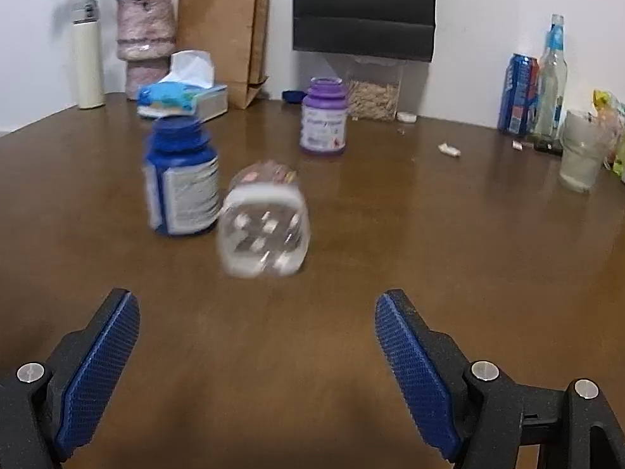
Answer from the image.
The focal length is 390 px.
At its longest, the purple jar measures roughly 10 centimetres.
From the look of it, the purple jar is 50 centimetres from the camera.
The nearer to the camera, of the tissue box and the cup @ <585, 139>, is the cup.
The real-world width of the purple jar is close to 6 centimetres.
